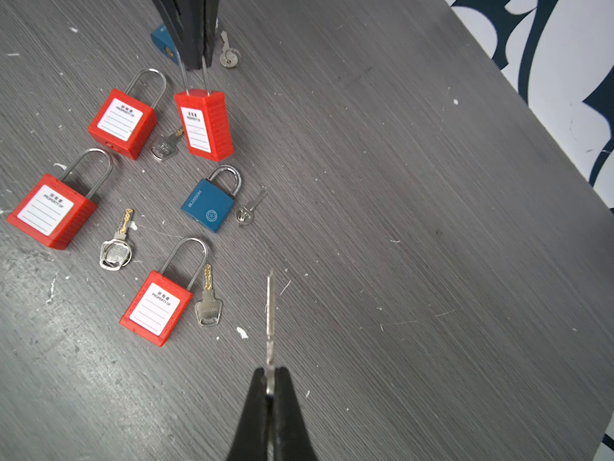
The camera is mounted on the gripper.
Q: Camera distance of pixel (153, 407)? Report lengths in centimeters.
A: 19.8 cm
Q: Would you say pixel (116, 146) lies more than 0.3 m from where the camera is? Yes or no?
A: no
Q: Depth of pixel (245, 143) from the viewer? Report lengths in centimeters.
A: 26.6 cm
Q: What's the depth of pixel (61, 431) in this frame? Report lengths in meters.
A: 0.173 m
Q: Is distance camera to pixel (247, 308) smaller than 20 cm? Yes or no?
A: no
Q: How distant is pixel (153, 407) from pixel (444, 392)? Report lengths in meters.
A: 0.288 m
